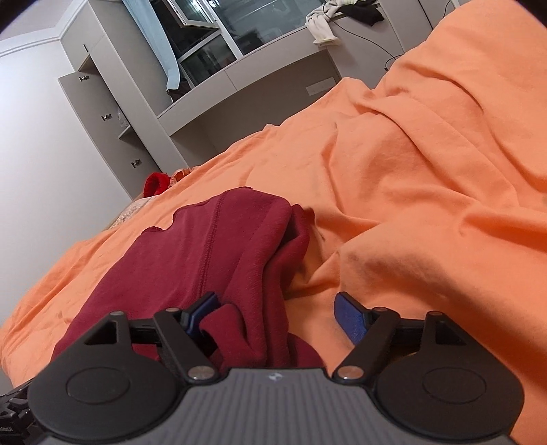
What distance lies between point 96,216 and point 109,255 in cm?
154.4

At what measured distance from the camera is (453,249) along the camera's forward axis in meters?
0.119

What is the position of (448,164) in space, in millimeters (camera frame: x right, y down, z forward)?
(131, -59, 159)

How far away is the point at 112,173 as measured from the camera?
1.817m

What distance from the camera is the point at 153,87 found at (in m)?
1.693

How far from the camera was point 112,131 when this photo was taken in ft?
6.012

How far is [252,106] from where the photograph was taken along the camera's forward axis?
79.09 inches

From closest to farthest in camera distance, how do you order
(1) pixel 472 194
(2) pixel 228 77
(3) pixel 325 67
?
(1) pixel 472 194
(2) pixel 228 77
(3) pixel 325 67

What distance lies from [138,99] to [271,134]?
1.794m

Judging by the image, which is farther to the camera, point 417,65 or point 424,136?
point 417,65

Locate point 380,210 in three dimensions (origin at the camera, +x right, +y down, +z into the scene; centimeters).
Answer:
(8.1, -2.4, 19.0)

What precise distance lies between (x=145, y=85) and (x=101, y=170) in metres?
0.807

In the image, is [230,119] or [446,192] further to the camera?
[230,119]

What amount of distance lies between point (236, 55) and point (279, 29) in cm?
48.3

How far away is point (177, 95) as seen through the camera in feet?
5.687

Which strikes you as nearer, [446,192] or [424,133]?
[446,192]

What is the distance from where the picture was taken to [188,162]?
6.379 feet

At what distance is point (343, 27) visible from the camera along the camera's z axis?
110.1 centimetres

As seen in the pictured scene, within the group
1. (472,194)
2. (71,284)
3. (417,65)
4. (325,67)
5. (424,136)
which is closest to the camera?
(472,194)

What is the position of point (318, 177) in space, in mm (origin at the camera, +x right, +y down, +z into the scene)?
(36, -58, 225)

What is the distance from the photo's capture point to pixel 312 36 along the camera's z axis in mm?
1190

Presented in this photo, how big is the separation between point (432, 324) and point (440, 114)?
20.4 cm

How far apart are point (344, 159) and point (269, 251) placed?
136mm
